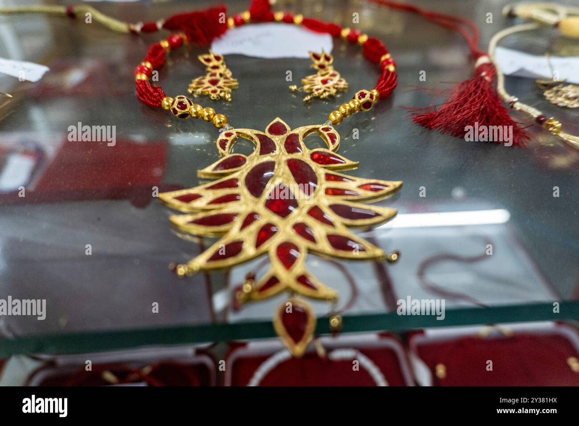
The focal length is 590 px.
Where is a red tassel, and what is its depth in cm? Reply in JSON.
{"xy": [470, 109], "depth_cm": 27.1}
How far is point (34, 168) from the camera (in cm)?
25.2
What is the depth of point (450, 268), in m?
0.22
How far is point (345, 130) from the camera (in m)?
0.27
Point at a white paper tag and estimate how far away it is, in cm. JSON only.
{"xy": [271, 42], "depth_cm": 32.6}
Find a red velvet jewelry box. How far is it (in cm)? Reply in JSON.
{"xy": [322, 367], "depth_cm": 23.4}
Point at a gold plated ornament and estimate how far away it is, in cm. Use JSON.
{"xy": [281, 211], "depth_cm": 22.8}
